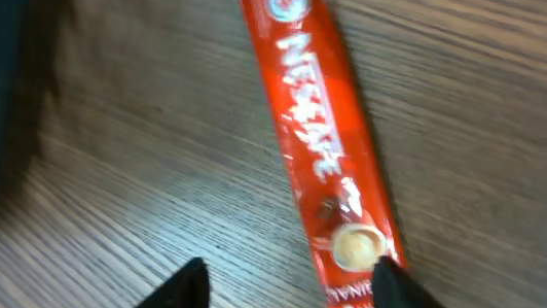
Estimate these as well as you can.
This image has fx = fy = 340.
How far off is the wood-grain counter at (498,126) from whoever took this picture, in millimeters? 99
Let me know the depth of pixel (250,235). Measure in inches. 5.4
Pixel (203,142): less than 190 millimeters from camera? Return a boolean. True
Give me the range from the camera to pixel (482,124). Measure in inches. 4.0
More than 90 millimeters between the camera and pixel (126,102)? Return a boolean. True
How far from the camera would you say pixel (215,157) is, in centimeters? 14.0
